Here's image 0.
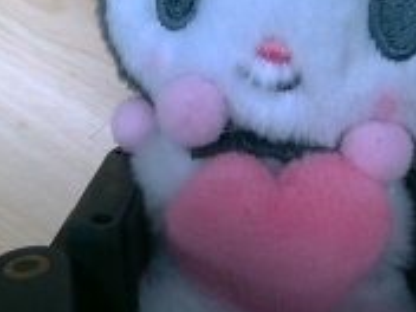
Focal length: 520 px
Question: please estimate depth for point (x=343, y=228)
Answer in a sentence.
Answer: It's roughly 2.8 inches from the lens.

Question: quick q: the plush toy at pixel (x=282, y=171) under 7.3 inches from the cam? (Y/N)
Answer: Y

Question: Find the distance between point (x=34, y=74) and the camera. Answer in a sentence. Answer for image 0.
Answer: The depth is 6.8 inches.

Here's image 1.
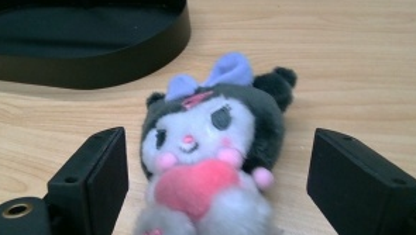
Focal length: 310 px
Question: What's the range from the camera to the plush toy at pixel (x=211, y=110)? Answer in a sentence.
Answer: The depth is 5.4 inches.

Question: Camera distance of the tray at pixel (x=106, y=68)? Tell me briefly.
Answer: 9.2 inches, roughly.

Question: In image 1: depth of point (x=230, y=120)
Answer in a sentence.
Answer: That's 5.2 inches.

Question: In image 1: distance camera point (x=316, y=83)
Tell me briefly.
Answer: Roughly 8.8 inches.

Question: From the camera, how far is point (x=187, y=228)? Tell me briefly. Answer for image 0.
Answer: Looks like 3.0 inches.

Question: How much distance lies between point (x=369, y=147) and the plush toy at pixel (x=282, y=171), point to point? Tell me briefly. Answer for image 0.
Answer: Roughly 0.5 inches in a straight line.

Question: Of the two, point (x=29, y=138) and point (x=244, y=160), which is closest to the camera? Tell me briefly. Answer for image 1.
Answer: Going with point (x=244, y=160).

